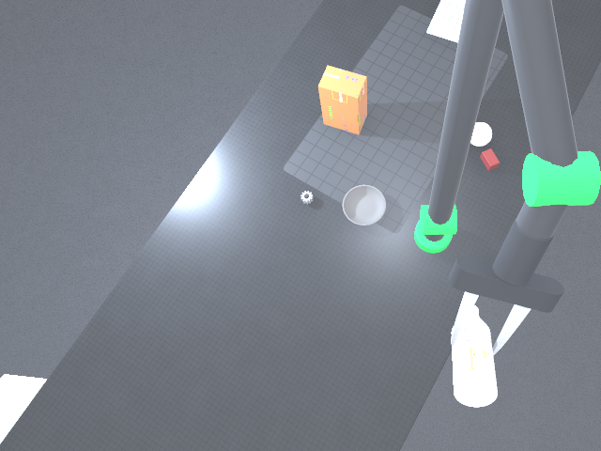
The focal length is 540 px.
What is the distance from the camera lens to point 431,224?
42.06 inches

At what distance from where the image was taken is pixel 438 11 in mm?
1382

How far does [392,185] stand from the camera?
125.1 centimetres

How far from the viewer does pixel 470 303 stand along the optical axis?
724 millimetres

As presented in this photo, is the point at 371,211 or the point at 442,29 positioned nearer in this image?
the point at 371,211

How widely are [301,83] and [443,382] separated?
1.17 meters

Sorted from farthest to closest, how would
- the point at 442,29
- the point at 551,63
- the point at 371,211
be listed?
the point at 442,29, the point at 371,211, the point at 551,63

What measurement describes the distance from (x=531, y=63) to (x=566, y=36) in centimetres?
94.0

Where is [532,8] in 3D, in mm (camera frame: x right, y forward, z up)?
(239, 538, 223)

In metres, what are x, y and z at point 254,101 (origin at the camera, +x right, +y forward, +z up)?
(-0.116, 1.371, 0.312)

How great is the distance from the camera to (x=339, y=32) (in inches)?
55.61

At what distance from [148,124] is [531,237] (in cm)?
204.3

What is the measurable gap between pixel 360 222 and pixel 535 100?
2.207 ft

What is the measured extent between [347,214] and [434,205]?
254mm

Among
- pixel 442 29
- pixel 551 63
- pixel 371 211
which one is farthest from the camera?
pixel 442 29

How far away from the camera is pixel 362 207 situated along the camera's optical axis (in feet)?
4.06

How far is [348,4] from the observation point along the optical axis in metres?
1.44

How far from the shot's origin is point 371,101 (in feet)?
4.37

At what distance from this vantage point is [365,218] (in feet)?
4.03

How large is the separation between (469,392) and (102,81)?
7.468 ft

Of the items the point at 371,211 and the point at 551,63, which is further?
the point at 371,211

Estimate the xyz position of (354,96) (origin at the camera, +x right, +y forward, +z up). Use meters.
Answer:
(0.117, 1.154, 0.278)
